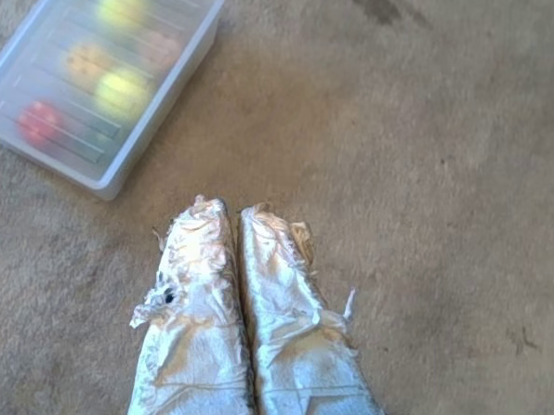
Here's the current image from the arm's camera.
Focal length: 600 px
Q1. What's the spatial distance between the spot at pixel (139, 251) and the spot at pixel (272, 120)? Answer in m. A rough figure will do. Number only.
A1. 0.22

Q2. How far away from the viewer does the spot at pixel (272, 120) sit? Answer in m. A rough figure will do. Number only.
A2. 0.71

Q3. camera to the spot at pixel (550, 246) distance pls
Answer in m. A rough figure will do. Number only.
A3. 0.70

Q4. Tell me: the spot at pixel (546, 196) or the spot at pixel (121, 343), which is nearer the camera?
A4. spot at pixel (121, 343)

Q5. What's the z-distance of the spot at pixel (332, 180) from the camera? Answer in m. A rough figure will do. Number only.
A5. 0.69

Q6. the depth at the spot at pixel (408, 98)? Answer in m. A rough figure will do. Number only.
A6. 0.73

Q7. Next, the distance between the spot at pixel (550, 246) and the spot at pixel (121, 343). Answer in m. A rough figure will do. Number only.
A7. 0.48

